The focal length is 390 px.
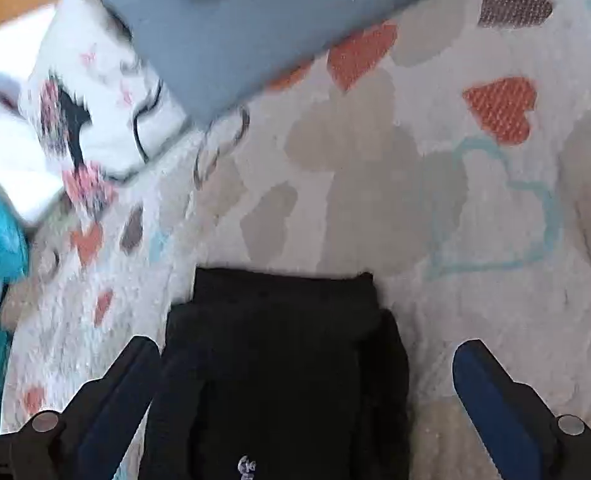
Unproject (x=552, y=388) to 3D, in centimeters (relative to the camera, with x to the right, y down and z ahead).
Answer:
(11.9, 7.0, 14.3)

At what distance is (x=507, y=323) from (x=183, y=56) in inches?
19.37

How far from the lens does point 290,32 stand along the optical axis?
1.359ft

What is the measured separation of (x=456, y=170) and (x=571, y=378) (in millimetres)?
150

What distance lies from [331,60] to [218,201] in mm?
200

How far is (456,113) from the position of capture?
258 mm

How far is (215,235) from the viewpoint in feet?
1.259

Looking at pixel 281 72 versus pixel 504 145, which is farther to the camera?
pixel 281 72

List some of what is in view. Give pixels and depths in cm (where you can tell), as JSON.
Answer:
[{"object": "pants", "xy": [280, 416]}, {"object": "patterned pillow", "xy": [90, 113], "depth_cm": 54.9}]

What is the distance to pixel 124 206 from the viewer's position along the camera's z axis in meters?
0.616

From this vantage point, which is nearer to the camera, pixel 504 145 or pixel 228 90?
pixel 504 145

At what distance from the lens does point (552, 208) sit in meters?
0.185

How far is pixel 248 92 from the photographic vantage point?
0.477 meters

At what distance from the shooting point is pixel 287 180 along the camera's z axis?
0.347 metres

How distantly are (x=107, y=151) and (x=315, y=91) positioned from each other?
15.30 inches

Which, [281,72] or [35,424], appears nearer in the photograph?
[35,424]

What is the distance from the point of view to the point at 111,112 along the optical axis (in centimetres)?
54.4

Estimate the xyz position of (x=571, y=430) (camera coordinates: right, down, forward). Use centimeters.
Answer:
(5.9, 4.1, 6.0)
